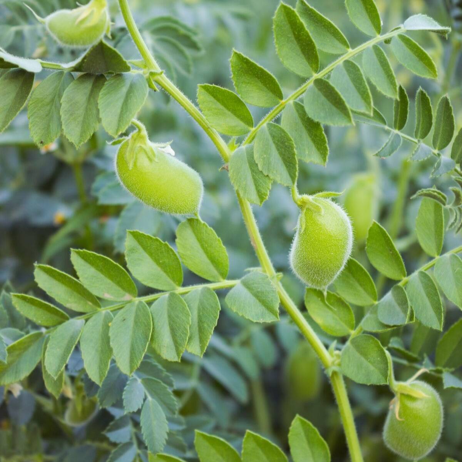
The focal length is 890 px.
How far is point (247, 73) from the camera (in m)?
0.198
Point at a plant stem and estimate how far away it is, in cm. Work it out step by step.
Location: (251, 220)
Opposite edges: (125, 0), (361, 459)
Span in pixels = √((361 - 125)² + (459 - 0)²) = 516 px
Real span ≈ 12.1 cm
Depth = focal length × real span / span in pixels = 890 × 12.1 / 516 = 20.9 cm
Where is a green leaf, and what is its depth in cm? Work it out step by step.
Location: (47, 108)
Opposite edges: (37, 145), (57, 72)
Span in pixels = √((57 - 37)² + (145 - 72)²) = 76 px
Real span ≈ 1.7 cm
Depth = focal length × real span / span in pixels = 890 × 1.7 / 76 = 19.9 cm
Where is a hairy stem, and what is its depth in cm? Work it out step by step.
Location: (314, 77)
Opposite edges: (243, 142), (401, 27)
Span in pixels = √((401 - 243)² + (142 - 27)²) = 195 px
Real span ≈ 4.4 cm
Depth = focal length × real span / span in pixels = 890 × 4.4 / 195 = 20.1 cm
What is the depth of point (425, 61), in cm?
19.9
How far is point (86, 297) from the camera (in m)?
0.211
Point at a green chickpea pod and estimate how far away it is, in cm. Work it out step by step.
Location: (320, 241)
Opposite edges: (316, 288), (323, 196)
Span in pixels = √((323 - 316)² + (288 - 196)²) = 92 px
Real span ≈ 2.1 cm
Depth = focal length × real span / span in pixels = 890 × 2.1 / 92 = 20.3 cm
